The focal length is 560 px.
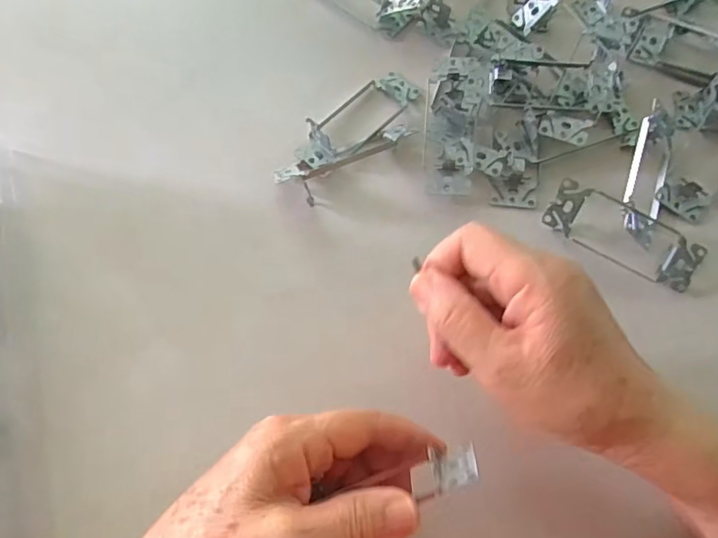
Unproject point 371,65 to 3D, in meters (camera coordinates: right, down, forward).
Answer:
(0.010, -0.158, 0.432)

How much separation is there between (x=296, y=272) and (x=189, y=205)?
0.094 metres

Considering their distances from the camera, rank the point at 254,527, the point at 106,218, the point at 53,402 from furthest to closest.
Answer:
1. the point at 106,218
2. the point at 53,402
3. the point at 254,527

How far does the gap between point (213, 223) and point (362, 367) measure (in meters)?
0.148

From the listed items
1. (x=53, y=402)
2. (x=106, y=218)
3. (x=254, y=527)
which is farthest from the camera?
(x=106, y=218)

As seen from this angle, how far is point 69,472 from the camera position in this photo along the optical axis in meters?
0.333

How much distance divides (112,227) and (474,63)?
28.4cm

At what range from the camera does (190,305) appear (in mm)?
373

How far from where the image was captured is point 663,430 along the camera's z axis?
0.248 m

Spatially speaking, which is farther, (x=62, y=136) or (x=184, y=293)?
(x=62, y=136)

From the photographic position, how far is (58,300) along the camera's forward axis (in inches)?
14.65

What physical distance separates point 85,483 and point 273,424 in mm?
149

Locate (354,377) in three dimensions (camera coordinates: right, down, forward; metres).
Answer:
(-0.003, 0.068, 0.350)

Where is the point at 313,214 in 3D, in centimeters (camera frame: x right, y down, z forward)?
(-3.3, -3.9, 39.6)

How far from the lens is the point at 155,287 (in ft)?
1.236

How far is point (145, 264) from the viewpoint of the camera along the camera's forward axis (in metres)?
0.382

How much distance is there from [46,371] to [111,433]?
0.061 metres

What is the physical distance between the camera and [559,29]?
0.436m

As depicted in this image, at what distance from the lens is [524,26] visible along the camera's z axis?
0.437 meters

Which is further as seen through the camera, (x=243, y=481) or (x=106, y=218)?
(x=106, y=218)

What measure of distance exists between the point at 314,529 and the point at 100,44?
0.402 meters

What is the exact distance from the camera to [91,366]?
1.171 feet
